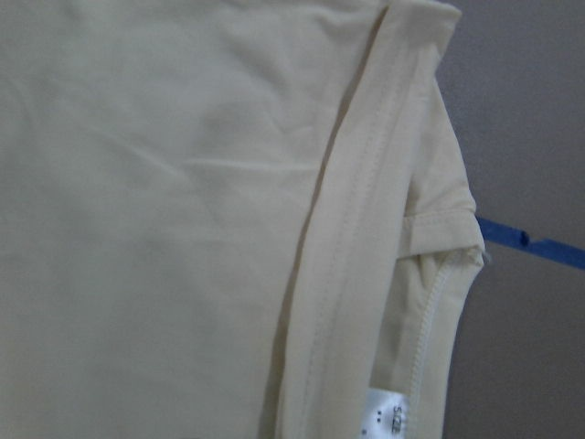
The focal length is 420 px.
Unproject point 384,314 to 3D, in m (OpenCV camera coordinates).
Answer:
(0.039, 0.041, 0.181)

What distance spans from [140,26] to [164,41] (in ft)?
0.044

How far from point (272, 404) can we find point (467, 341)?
90mm

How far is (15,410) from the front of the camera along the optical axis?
15.3 centimetres

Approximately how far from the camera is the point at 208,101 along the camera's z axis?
0.635 ft

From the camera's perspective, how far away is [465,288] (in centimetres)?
18.9

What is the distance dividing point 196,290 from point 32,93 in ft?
0.367

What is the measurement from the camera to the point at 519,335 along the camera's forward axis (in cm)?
19.2

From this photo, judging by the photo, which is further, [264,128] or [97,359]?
[264,128]

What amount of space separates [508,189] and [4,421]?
0.776 feet

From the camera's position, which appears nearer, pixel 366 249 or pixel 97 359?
pixel 97 359

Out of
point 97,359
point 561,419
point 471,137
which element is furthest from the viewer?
point 471,137

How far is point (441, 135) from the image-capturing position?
0.208 metres

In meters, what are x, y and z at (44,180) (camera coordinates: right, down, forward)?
(-0.101, -0.015, 0.171)

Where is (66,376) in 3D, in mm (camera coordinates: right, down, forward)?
(-85, 59, 158)

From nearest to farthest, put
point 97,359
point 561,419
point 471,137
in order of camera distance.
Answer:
point 97,359 → point 561,419 → point 471,137

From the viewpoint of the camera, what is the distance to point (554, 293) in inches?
7.87

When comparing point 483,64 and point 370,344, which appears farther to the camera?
point 483,64

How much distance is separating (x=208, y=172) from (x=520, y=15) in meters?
0.201

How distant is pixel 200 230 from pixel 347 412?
3.71 inches

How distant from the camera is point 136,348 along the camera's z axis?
0.536 feet

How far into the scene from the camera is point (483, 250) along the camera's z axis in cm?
19.4

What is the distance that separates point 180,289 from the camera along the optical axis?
0.557 feet
